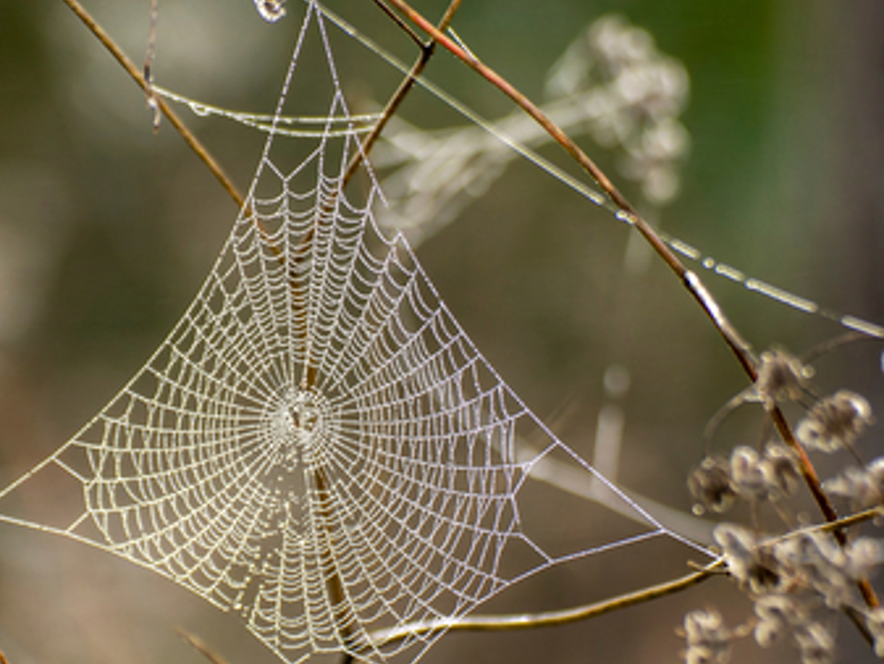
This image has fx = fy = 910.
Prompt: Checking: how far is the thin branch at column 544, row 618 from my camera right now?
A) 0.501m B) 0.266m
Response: B)

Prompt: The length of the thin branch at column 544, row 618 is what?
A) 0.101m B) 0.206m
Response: A)

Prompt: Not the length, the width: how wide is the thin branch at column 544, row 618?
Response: 0.004m

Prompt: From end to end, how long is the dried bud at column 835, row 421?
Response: 0.019m

